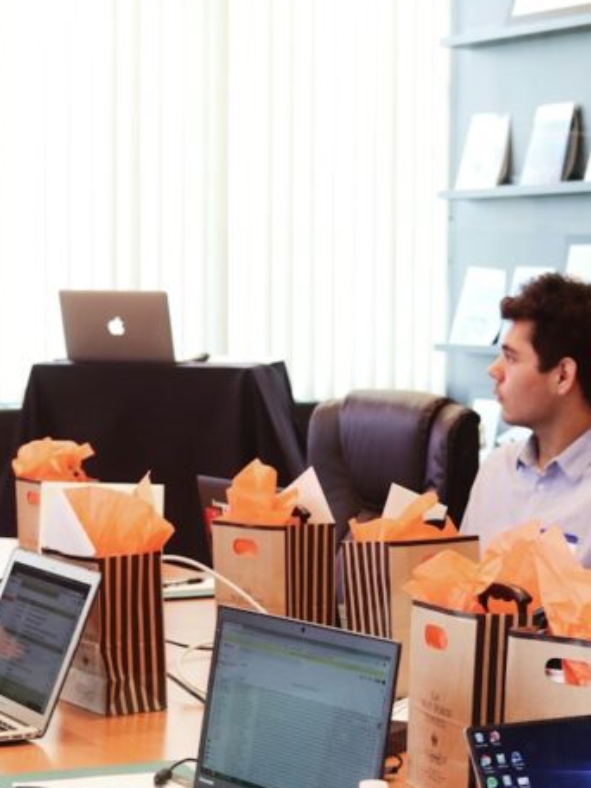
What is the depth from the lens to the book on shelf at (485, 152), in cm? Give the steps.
Edge pixels: (493, 112), (478, 191)
Actual size across the line of sight ≈ 18.8 cm
Size in the image = √((493 − 478)² + (191 − 112)²) = 80 px
Focal length ≈ 1850 px
Depth = focal length × actual size ÷ size in the image = 1850 × 18.8 ÷ 80 = 434.8 cm
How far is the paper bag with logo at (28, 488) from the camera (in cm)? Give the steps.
Edge pixels: (37, 439), (37, 548)
Actual size across the line of sight ≈ 20.9 cm
Size in the image = 548 − 439 = 109 px
Depth = focal length × actual size ÷ size in the image = 1850 × 20.9 ÷ 109 = 354.7 cm
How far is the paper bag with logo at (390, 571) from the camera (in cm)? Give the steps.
Edge pixels: (440, 502), (345, 628)
Actual size across the line of sight ≈ 21.9 cm
Size in the image = √((440 − 345)² + (628 − 502)²) = 158 px
Depth = focal length × actual size ÷ size in the image = 1850 × 21.9 ÷ 158 = 256.4 cm
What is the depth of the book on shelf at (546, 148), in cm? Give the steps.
Edge pixels: (565, 101), (540, 186)
Actual size across the line of sight ≈ 20.1 cm
Size in the image = √((565 − 540)² + (186 − 101)²) = 89 px
Depth = focal length × actual size ÷ size in the image = 1850 × 20.1 ÷ 89 = 417.8 cm
